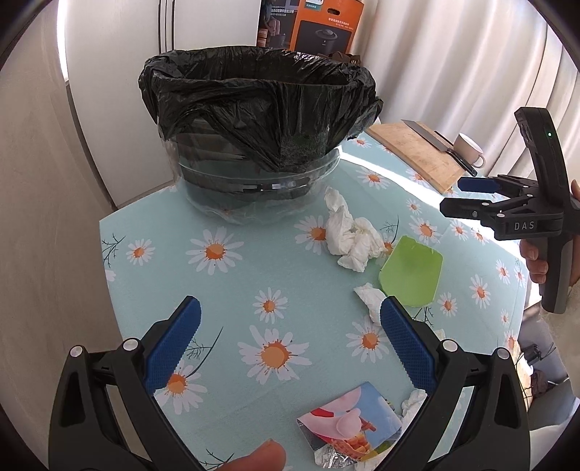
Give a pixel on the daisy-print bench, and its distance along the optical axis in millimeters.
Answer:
(232, 290), 228 millimeters

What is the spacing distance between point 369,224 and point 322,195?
0.100m

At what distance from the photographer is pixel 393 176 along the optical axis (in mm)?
400

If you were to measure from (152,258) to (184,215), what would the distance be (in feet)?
0.245

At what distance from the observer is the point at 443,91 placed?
694 mm

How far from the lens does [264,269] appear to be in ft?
0.817

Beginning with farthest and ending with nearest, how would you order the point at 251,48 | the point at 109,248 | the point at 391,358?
1. the point at 251,48
2. the point at 109,248
3. the point at 391,358

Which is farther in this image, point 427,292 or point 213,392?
point 427,292

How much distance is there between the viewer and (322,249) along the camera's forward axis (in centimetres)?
27.6

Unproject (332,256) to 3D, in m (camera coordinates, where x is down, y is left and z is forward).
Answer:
(0.026, -0.052, 0.271)

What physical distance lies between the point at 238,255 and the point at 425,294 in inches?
8.76

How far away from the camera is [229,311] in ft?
0.703

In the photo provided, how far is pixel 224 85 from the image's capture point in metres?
0.123

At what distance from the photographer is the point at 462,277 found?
0.917 feet

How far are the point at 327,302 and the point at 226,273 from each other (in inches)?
4.60

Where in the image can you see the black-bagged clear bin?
[259,119]

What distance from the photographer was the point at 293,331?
21.1 cm

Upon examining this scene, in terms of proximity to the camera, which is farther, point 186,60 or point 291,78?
point 291,78

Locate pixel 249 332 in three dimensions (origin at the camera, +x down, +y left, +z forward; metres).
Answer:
(0.096, 0.040, 0.205)
